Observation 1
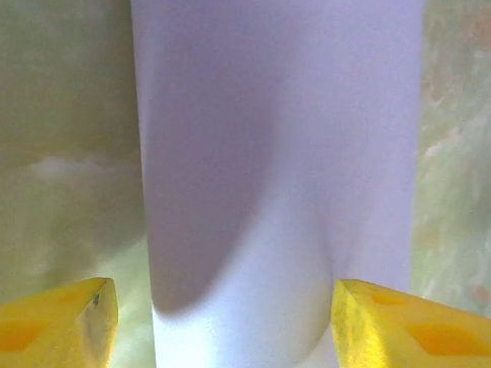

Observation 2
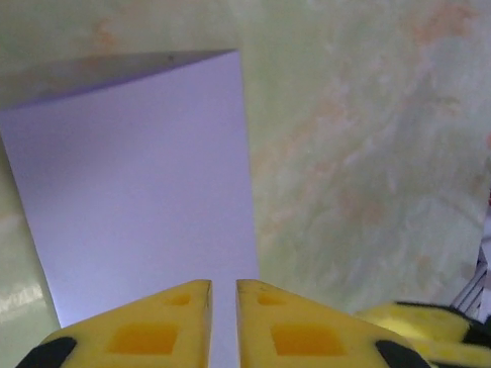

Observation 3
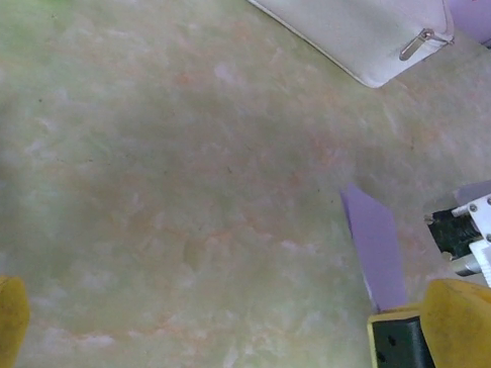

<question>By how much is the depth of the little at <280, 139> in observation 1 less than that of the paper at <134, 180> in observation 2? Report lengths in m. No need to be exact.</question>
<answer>0.05 meters</answer>
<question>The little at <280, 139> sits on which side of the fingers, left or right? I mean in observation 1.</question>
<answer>right</answer>
